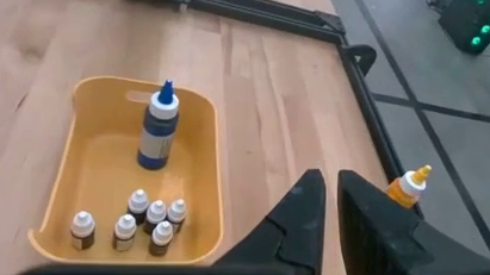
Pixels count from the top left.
In a selfie-style mirrored version of this photo, is the taller blue bottle at (161, 116) on the right side?
Yes
If something struck the taller blue bottle at (161, 116) on its right as seen in the photo, would the taller blue bottle at (161, 116) move toward the edge or the middle of the frame?
The edge
